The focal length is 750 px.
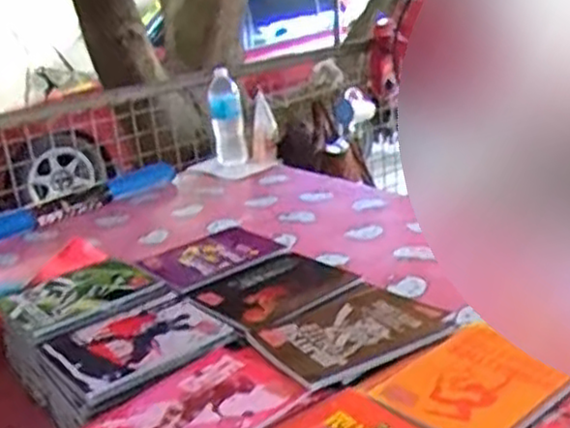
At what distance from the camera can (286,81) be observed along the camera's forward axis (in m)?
2.165

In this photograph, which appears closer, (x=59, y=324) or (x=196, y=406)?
(x=196, y=406)

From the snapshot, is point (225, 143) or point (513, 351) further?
point (225, 143)

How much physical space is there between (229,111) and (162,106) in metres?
0.212

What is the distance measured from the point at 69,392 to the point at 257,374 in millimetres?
226

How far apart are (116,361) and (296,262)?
309mm

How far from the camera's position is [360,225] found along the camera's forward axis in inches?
59.48

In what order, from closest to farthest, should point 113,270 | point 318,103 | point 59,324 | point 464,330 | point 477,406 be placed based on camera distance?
1. point 477,406
2. point 464,330
3. point 59,324
4. point 113,270
5. point 318,103

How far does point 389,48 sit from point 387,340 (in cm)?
133.2

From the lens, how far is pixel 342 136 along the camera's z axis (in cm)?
215.1

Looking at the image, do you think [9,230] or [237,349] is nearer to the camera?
[237,349]

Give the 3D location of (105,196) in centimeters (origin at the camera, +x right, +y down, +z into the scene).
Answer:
(-41.8, -4.2, 173.6)

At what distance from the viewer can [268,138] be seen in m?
2.064

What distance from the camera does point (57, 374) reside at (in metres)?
0.876

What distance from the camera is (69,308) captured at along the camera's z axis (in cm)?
103.7

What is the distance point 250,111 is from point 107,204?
47.7 cm

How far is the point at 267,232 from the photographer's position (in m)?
1.499

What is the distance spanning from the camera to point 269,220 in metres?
1.535

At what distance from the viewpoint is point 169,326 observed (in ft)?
3.127

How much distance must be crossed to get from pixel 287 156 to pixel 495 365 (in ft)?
4.633

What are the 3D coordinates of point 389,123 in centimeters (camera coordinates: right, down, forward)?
(33.4, -29.0, 238.6)

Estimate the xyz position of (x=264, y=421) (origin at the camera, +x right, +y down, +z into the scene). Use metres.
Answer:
(-0.020, 0.206, 0.739)

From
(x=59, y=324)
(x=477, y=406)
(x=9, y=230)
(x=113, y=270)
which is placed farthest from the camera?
(x=9, y=230)
